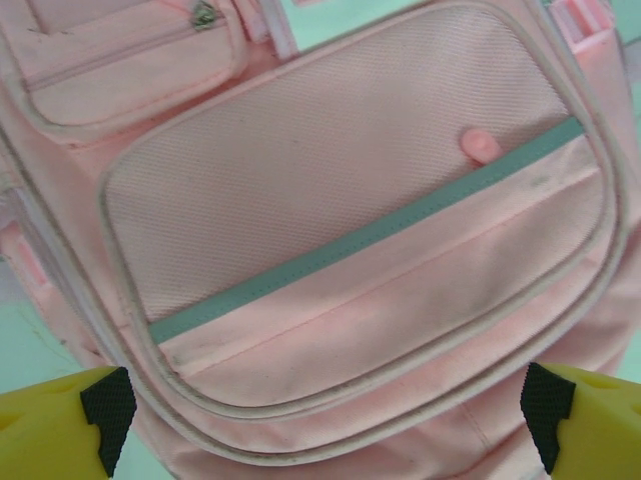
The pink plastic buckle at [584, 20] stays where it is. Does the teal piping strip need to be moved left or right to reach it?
right
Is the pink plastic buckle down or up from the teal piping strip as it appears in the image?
up
